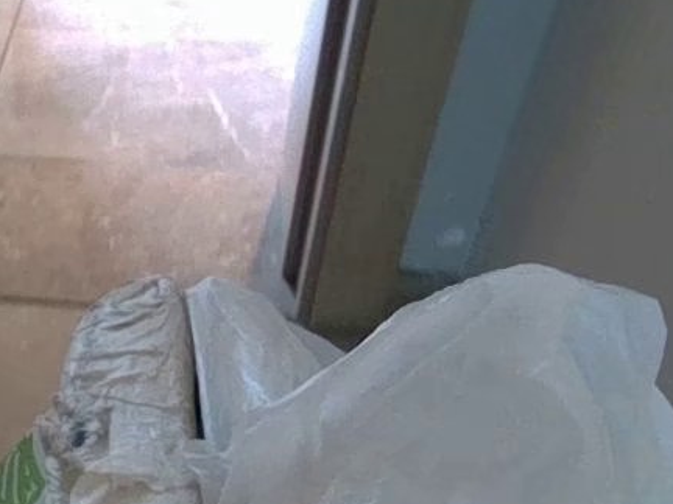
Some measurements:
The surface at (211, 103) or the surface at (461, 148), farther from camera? The surface at (211, 103) is further away.
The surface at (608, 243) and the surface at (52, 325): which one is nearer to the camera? The surface at (608, 243), by the look of it.
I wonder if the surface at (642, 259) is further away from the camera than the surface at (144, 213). nope
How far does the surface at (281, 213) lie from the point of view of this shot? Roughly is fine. The surface at (281, 213) sits about 1189 millimetres away.
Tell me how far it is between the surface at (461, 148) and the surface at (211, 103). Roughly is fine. 494 millimetres
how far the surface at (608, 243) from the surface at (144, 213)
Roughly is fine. Close to 576 millimetres.
